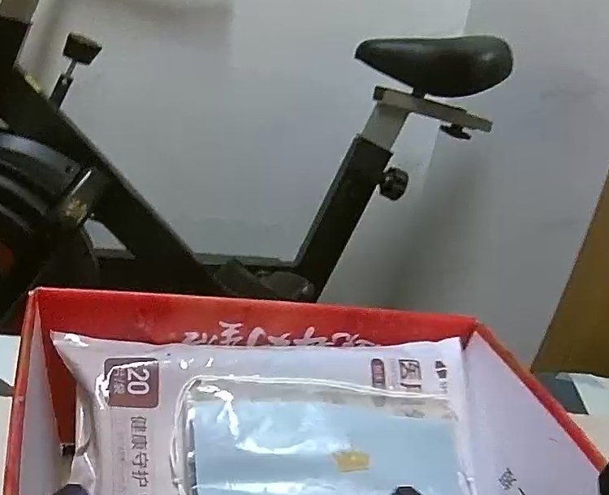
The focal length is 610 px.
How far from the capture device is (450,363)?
400 millimetres

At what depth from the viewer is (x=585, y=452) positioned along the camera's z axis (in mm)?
313

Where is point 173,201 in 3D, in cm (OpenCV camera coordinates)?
(-25.9, -9.5, 119.6)

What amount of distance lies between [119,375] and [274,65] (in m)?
0.936

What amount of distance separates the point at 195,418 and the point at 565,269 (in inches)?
27.08

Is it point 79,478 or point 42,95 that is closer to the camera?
point 79,478

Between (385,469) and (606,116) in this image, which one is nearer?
(385,469)

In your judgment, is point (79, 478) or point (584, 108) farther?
point (584, 108)

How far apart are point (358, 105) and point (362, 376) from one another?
0.929 m

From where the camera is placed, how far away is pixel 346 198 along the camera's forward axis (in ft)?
3.203

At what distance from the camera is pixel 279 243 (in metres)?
1.278

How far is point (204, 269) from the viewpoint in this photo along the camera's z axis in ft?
3.180

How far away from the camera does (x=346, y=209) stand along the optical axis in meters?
0.983

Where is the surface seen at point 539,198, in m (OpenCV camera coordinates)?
(0.376, -0.089, 0.926)

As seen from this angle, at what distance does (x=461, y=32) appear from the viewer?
120.8 cm

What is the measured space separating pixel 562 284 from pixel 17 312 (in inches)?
32.69

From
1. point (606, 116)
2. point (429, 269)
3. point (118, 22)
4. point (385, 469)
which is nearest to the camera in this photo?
point (385, 469)

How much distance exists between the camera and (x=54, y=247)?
0.863 m

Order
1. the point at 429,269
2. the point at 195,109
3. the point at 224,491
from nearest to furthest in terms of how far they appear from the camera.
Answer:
1. the point at 224,491
2. the point at 195,109
3. the point at 429,269

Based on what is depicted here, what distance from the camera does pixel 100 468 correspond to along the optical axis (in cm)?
29.2

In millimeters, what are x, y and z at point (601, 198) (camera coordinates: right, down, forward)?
(409, -81, 769)

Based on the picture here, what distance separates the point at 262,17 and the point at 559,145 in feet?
1.926

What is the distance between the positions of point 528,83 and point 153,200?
74.2 cm
